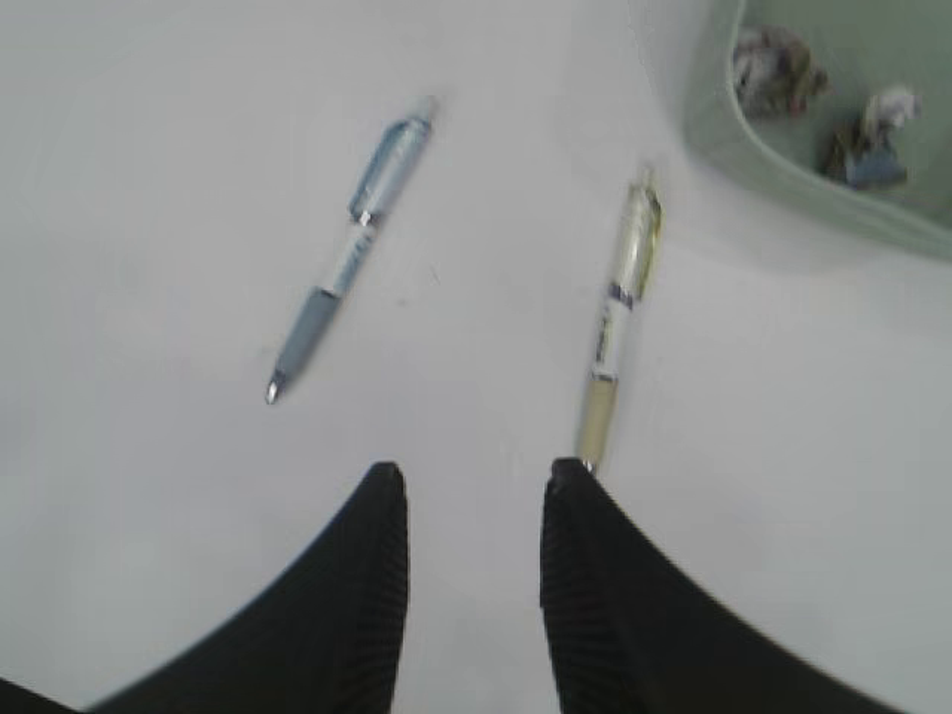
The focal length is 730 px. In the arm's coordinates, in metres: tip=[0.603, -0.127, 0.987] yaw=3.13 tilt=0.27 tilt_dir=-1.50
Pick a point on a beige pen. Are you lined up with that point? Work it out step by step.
Beige pen: pixel (640, 229)
Going straight down, the gripper lands at: (473, 313)
Offset right in the image ≈ 0.071 m
Offset up in the image ≈ 0.036 m
Image right, in the arm's axes = (cos(yaw), sin(yaw)) = (cos(3.13), sin(3.13)) = (-1.000, 0.012)
Image up, in the arm's axes = (-sin(yaw), cos(yaw)) = (-0.012, -1.000)
Move = offset right · image right + offset up · image up = 0.071 · (-1.000, 0.012) + 0.036 · (-0.012, -1.000) = (-0.071, -0.035) m
New position = tip + move = (0.603, -0.127) + (-0.071, -0.035) = (0.532, -0.162) m
Length of the move = √((-0.071)² + (-0.035)²) = 0.079 m
Lined up (within 0.02 m)? 0.079 ≥ 0.02, so no
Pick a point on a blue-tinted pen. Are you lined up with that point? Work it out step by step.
Blue-tinted pen: pixel (405, 140)
Going straight down, the gripper lands at: (473, 313)
Offset right in the image ≈ -0.028 m
Offset up in the image ≈ 0.074 m
Image right, in the arm's axes = (cos(yaw), sin(yaw)) = (cos(3.13), sin(3.13)) = (-1.000, 0.012)
Image up, in the arm's axes = (-sin(yaw), cos(yaw)) = (-0.012, -1.000)
Move = offset right · image right + offset up · image up = -0.028 · (-1.000, 0.012) + 0.074 · (-0.012, -1.000) = (0.027, -0.074) m
New position = tip + move = (0.603, -0.127) + (0.027, -0.074) = (0.630, -0.201) m
Length of the move = √(0.027² + (-0.074)²) = 0.079 m
Lined up (within 0.02 m)? 0.079 ≥ 0.02, so no
